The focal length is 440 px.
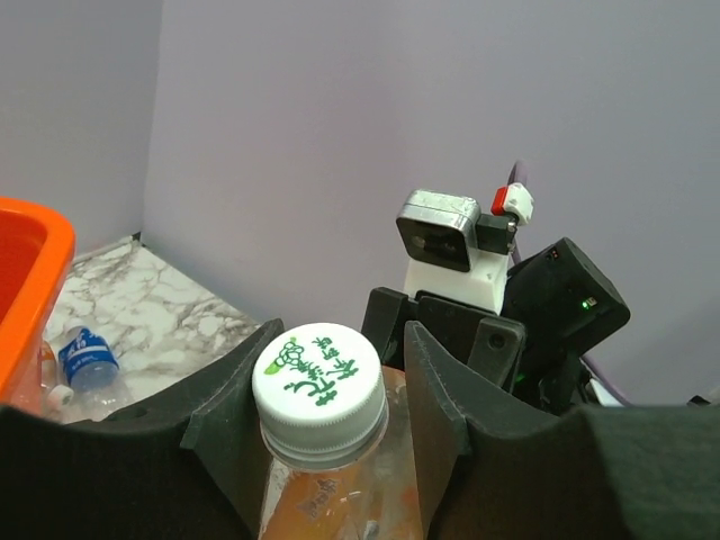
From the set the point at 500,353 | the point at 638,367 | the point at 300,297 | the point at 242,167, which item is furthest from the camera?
the point at 300,297

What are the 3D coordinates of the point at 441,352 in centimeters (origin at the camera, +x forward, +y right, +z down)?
(11.3, 2.0, 2.0)

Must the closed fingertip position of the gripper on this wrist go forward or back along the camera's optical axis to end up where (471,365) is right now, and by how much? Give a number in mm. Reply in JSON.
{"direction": "forward", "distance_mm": 78}

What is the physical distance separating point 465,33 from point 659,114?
25.0cm

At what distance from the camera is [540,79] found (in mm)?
538

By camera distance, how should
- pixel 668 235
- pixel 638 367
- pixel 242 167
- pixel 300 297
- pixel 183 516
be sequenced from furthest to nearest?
pixel 300 297 → pixel 242 167 → pixel 638 367 → pixel 668 235 → pixel 183 516

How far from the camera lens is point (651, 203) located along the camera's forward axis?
0.55 metres

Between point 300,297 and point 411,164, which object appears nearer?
point 411,164

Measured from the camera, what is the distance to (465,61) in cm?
56.5

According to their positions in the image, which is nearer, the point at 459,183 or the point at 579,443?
the point at 579,443

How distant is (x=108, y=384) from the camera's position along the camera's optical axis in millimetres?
642

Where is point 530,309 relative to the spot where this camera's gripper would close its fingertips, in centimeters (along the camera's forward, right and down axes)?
(15.0, 12.0, 0.5)

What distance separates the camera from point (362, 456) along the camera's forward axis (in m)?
0.11

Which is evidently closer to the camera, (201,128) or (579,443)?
(579,443)

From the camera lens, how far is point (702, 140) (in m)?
0.50

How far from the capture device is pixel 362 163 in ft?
2.25

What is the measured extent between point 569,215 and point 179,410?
0.61 metres

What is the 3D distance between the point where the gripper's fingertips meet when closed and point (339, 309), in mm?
685

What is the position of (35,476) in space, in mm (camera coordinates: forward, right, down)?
(41, -31, 19)

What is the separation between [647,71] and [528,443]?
59.4cm

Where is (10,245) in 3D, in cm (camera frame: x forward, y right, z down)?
(35.4, -28.7, -2.4)

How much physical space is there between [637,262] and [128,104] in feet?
2.79

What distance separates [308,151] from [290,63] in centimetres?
13.3

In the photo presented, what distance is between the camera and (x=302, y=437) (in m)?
0.10

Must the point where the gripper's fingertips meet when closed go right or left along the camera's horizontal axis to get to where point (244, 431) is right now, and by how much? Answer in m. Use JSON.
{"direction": "left", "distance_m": 0.020}

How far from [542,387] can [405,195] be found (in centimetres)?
42.1

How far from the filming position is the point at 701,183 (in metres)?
0.52
